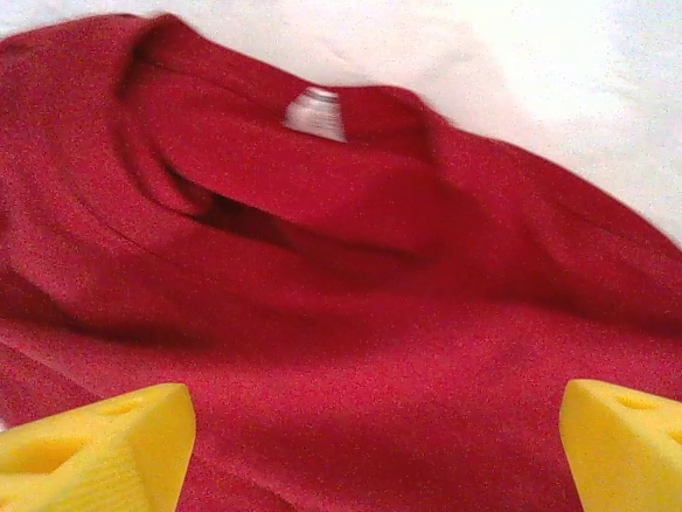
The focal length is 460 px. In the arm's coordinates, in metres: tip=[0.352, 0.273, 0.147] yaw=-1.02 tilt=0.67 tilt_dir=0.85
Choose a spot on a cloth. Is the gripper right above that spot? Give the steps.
Cloth: at (385, 337)
Going straight down, the gripper lands at: (431, 358)
Error right in the image ≈ -0.019 m
Error up in the image ≈ 0.008 m
Image right, in the arm's axes = (cos(yaw), sin(yaw)) = (cos(-1.02), sin(-1.02)) = (0.523, -0.852)
Image up, in the arm's axes = (-sin(yaw), cos(yaw)) = (0.852, 0.523)
Move = error right × image right + error up × image up = -0.019 × (0.523, -0.852) + 0.008 × (0.852, 0.523) = (-0.003, 0.020) m
New position = tip + move = (0.352, 0.273) + (-0.003, 0.020) = (0.349, 0.293) m
Length of the move = √((-0.003)² + 0.020²) = 0.02022 m
Lined up (within 0.02 m)? 0.02022 ≥ 0.02, so no
